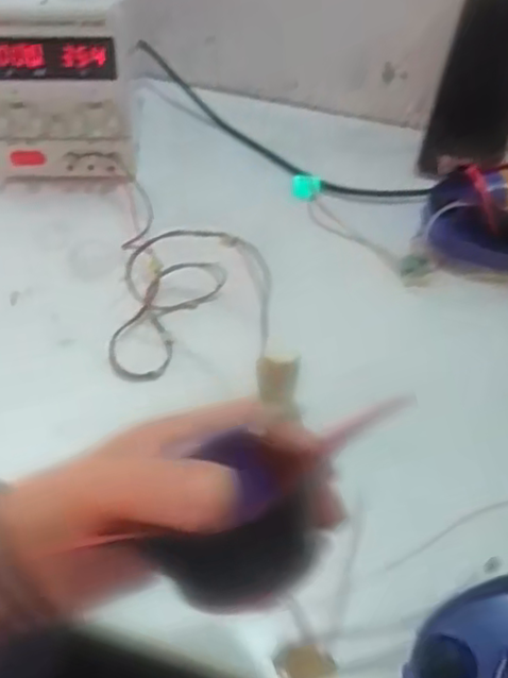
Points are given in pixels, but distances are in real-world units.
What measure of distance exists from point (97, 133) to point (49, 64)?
0.069 metres

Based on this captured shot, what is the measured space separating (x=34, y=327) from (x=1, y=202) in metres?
0.167

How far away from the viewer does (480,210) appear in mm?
604

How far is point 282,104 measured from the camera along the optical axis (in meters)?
0.775

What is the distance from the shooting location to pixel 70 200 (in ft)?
2.136

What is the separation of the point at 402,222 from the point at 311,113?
20.5 centimetres

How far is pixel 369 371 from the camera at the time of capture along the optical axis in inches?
21.46

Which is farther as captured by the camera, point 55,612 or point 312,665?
point 312,665

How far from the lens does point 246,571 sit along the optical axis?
25.7 cm

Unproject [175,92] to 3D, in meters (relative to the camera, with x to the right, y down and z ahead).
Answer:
(-0.085, -0.258, 0.764)

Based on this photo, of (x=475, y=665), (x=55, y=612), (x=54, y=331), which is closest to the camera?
(x=55, y=612)

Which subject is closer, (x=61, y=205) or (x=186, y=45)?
(x=61, y=205)

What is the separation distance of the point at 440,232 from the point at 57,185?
0.346 meters

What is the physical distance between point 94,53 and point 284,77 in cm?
24.7

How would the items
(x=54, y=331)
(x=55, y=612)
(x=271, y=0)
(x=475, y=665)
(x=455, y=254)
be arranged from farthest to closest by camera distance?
(x=271, y=0), (x=455, y=254), (x=54, y=331), (x=475, y=665), (x=55, y=612)

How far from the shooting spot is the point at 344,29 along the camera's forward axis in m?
0.742

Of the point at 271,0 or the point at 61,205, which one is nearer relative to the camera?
the point at 61,205

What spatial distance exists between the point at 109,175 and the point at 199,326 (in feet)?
0.628

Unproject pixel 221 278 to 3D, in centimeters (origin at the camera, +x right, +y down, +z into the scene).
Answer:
(-2.7, -4.7, 56.7)

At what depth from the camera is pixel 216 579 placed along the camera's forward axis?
0.256 meters

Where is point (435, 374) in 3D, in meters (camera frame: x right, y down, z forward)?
(0.136, 0.028, 0.541)

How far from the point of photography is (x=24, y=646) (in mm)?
646

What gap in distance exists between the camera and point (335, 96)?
0.771 m
